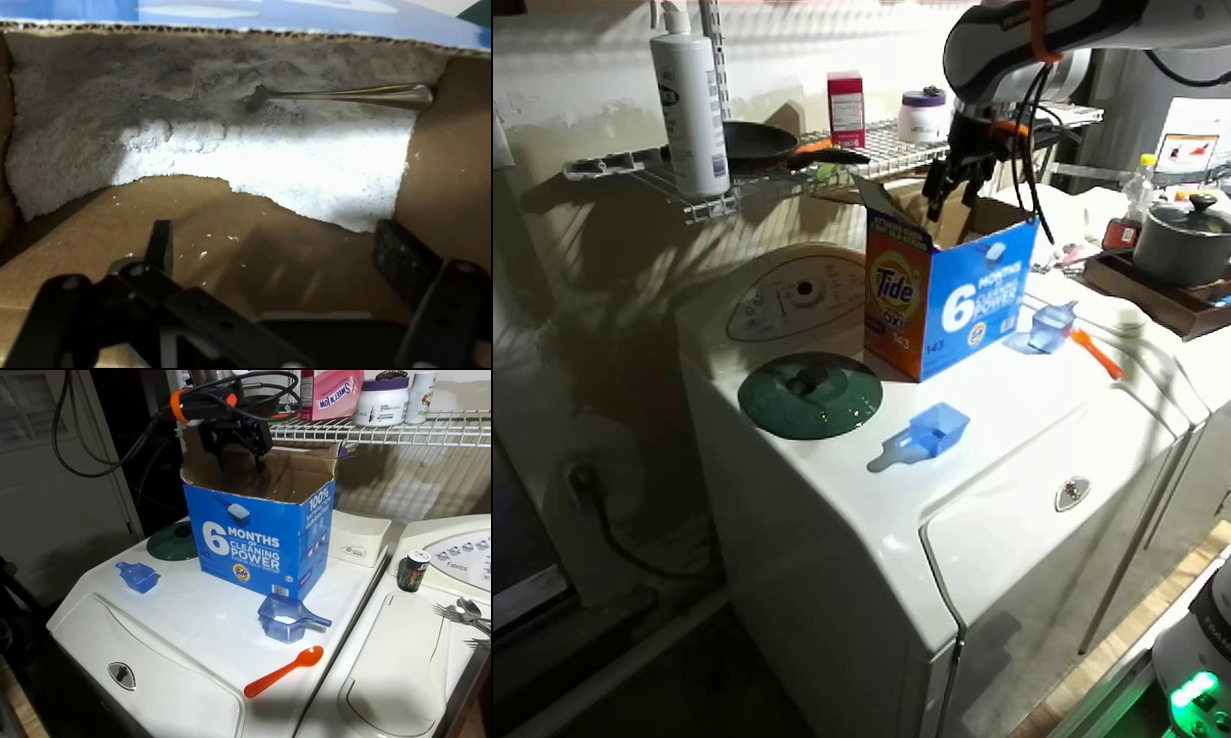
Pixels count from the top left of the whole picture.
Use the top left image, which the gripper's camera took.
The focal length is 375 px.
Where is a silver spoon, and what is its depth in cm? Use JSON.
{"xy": [355, 96], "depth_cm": 27.3}
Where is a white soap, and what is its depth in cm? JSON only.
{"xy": [202, 138], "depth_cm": 33.2}
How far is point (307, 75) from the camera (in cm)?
28.4
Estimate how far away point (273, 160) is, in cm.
32.4
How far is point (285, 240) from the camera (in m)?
0.28
